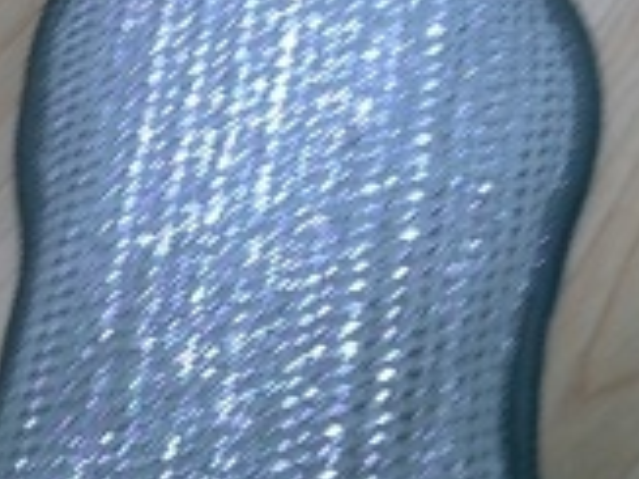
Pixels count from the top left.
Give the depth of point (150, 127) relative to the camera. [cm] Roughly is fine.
15 cm
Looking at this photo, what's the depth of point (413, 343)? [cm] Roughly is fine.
14 cm
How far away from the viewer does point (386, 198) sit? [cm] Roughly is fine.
14 cm
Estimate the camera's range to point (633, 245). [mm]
156 mm
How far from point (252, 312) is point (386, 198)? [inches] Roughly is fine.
1 in
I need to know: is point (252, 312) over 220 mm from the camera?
no
